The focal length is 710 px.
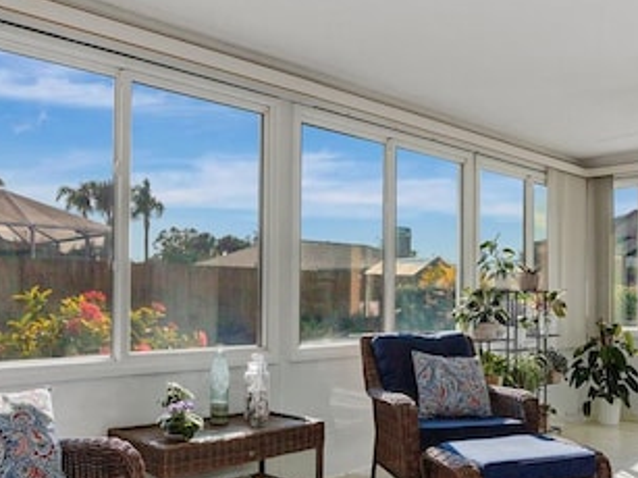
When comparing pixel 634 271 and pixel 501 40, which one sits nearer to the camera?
pixel 501 40

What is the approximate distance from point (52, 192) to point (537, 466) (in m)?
2.57

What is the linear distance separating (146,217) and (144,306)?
46 centimetres

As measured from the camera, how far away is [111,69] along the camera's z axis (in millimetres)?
3667

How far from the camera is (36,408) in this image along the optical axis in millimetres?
2528

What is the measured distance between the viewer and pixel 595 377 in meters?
6.28

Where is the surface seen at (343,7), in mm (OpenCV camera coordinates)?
(124, -1086, 3473)

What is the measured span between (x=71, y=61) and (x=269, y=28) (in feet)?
3.21

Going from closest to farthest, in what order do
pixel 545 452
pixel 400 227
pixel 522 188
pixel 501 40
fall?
pixel 545 452
pixel 501 40
pixel 400 227
pixel 522 188

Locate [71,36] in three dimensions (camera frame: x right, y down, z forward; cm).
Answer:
(-114, -93, 345)

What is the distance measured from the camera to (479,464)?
3081mm

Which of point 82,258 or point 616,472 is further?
point 616,472

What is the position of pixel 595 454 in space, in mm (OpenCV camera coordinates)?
(1306, 1016, 3235)

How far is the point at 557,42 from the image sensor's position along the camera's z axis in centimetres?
386

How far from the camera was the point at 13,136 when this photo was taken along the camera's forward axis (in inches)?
131

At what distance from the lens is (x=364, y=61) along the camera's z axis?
4240mm

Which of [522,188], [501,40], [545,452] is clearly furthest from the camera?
[522,188]

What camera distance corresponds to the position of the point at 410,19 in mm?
3610

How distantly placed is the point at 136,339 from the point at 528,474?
2.03 meters

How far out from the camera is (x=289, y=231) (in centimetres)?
436

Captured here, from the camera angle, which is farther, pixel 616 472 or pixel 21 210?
pixel 616 472

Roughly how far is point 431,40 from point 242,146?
1.22 meters

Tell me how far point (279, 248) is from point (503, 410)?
1.64 meters
